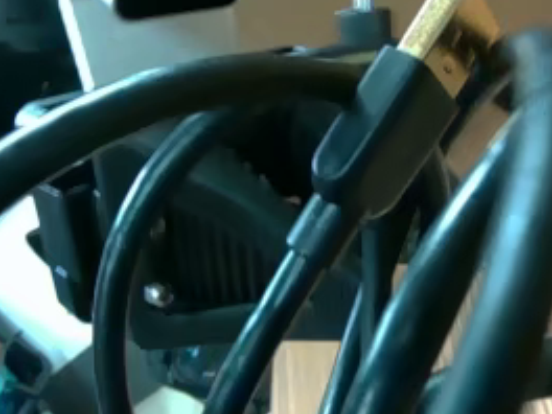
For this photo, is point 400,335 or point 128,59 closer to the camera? point 400,335
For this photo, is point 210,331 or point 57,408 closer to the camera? point 210,331
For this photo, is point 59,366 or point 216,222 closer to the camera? point 216,222
